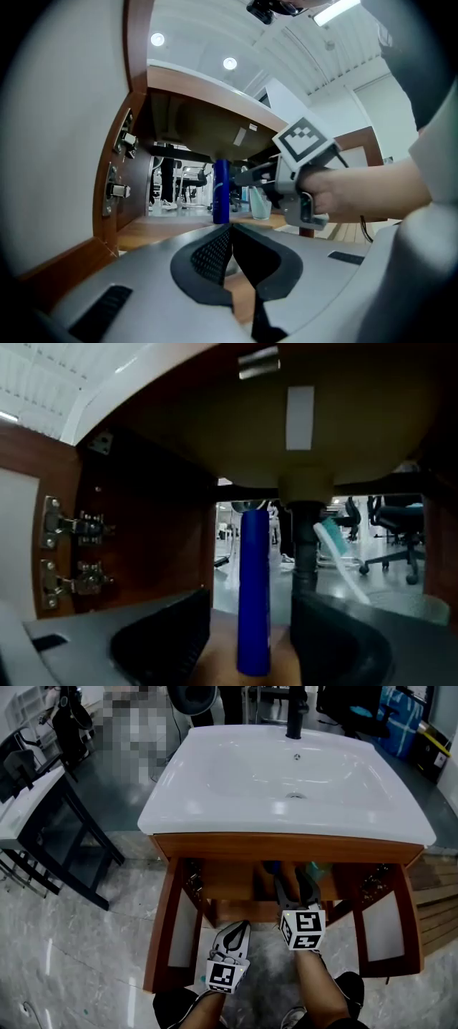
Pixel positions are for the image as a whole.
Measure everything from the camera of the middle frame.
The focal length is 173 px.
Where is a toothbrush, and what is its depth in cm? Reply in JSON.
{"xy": [336, 554], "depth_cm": 12.3}
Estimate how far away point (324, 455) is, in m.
0.177
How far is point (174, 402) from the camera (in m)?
0.176
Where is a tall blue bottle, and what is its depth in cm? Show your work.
Position in the image: (253, 595)
Endpoints: (238, 589), (269, 588)
Size in pixels = sqrt((269 - 238)^2 + (589 - 588)^2) = 31 px
Real size ≈ 2.8 cm
Distance = focal length * real size / size in pixels = 173 * 2.8 / 31 = 15.6 cm
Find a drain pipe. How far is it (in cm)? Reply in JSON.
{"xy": [305, 549], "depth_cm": 21.6}
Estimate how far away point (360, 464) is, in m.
0.190
